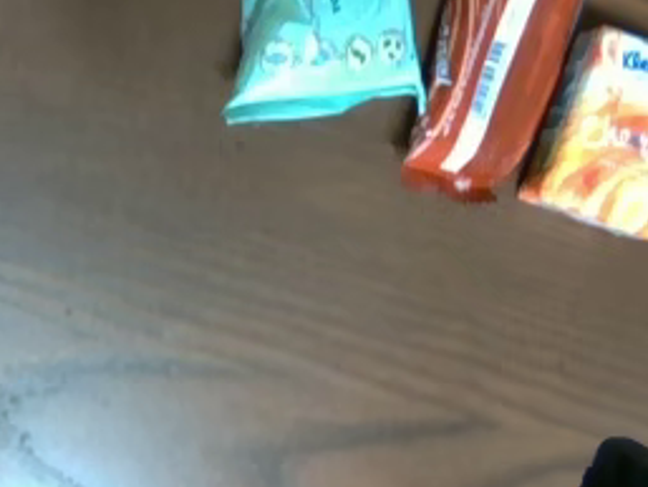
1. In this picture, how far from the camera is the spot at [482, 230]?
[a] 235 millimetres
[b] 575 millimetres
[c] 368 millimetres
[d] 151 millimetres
[c]
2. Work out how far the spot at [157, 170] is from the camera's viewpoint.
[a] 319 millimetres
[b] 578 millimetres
[a]
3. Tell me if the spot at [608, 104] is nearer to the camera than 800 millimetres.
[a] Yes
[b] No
[a]
